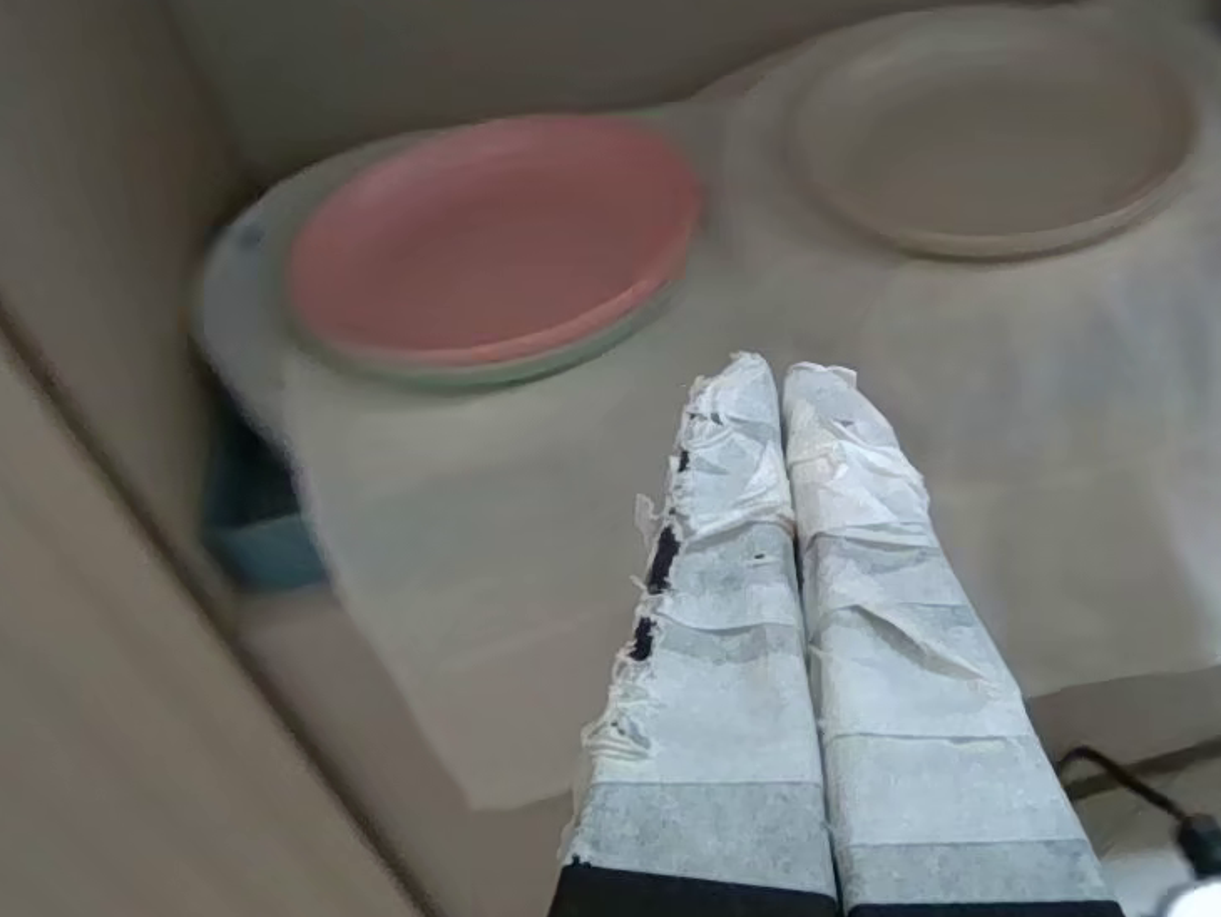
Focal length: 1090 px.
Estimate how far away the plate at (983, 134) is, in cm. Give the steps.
Actual size ≈ 19.9 cm
Endpoints: (791, 134), (1195, 134)
Size in pixels = 1195 - 791 = 404 px
Depth = focal length × actual size / size in pixels = 1090 × 19.9 / 404 = 53.7 cm
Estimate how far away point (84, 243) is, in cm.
41.6
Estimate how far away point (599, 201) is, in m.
0.548
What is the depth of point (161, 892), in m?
0.544
